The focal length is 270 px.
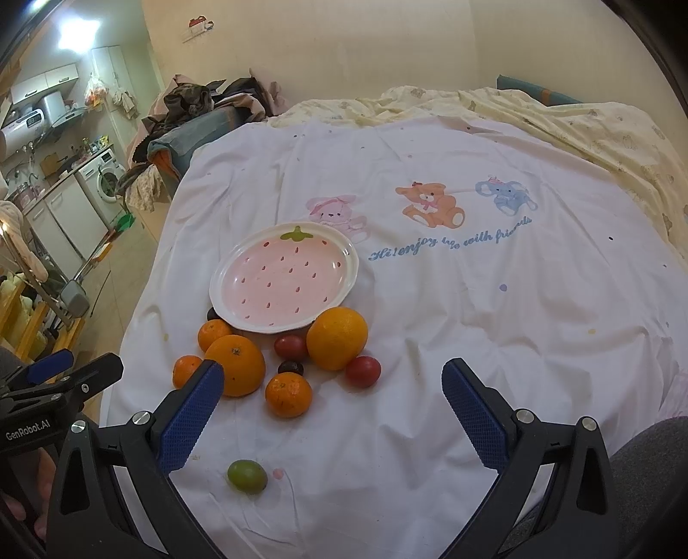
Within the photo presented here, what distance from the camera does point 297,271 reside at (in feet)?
1.205

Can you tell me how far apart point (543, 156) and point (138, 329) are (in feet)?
3.133

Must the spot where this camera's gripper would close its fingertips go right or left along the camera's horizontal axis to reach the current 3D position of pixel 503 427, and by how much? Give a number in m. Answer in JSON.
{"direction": "right", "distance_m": 0.048}

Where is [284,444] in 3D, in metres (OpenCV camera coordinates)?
(-0.043, 0.138, 0.200)

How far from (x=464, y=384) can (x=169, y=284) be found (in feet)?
1.270

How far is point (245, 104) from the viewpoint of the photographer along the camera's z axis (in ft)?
2.655

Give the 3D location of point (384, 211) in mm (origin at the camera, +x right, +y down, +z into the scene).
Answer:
(81, -120, 411)

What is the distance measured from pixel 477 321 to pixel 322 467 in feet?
0.695

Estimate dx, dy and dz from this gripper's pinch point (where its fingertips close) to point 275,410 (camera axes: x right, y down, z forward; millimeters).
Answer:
(-53, 75, 85)

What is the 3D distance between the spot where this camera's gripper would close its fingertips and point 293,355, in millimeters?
140

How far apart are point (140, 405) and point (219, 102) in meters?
1.038

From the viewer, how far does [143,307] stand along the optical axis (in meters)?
0.330

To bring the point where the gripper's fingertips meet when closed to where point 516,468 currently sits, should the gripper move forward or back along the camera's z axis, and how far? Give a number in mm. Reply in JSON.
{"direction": "back", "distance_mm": 87}

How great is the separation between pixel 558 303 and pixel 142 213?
1.163 m

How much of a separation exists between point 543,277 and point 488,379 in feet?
0.553

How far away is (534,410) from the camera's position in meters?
0.172

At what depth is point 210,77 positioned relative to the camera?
42.31 inches

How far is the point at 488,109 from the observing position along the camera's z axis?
736 mm

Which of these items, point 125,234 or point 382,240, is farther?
point 125,234

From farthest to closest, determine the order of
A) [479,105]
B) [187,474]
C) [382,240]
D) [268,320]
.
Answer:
1. [479,105]
2. [382,240]
3. [268,320]
4. [187,474]

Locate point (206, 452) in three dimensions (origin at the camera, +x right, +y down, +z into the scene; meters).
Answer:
(-0.118, 0.153, 0.189)

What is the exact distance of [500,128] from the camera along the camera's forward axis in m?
0.616

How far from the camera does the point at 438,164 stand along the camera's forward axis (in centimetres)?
49.3

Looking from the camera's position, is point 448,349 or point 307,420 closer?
point 307,420

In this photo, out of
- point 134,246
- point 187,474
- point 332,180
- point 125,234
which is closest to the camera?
point 187,474

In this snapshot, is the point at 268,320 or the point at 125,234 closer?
the point at 268,320

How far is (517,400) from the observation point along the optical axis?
183mm
